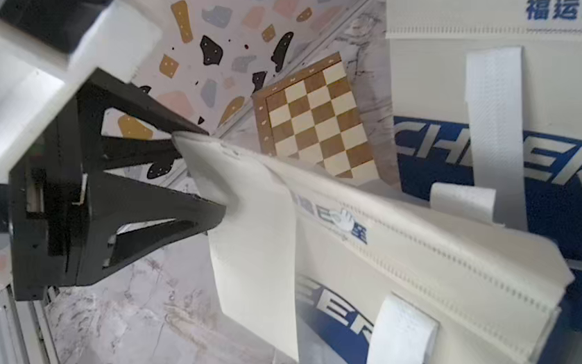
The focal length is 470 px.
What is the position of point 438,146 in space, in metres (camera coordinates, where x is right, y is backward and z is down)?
(0.092, -0.313, -0.018)

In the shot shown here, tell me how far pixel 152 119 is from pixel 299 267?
0.351 feet

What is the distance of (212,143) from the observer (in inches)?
9.43

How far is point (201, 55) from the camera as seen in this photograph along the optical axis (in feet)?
2.239

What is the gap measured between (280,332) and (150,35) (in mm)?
191

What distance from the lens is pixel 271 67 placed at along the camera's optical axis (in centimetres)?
75.8

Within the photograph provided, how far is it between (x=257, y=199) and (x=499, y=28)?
141 mm

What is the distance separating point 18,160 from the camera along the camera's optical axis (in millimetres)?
175

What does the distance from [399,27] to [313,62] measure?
0.414 m

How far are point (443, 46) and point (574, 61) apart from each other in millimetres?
61

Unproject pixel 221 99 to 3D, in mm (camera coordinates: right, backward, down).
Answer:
(-109, -733, -111)

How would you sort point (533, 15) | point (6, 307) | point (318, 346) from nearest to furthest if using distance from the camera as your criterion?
1. point (533, 15)
2. point (318, 346)
3. point (6, 307)

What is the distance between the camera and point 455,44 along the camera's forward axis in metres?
0.269

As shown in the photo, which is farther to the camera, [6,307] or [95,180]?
[6,307]

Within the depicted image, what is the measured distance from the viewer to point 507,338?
16.9cm

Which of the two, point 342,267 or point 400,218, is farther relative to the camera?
point 342,267

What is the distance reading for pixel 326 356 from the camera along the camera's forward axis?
304 mm

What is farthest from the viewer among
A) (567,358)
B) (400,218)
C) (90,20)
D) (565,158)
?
(567,358)

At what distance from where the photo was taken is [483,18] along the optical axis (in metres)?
0.255

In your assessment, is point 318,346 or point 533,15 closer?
point 533,15

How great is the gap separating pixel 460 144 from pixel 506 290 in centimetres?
15.4

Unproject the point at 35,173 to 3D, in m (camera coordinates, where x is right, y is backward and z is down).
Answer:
(-0.104, -0.184, -0.003)

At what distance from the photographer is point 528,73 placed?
0.257m
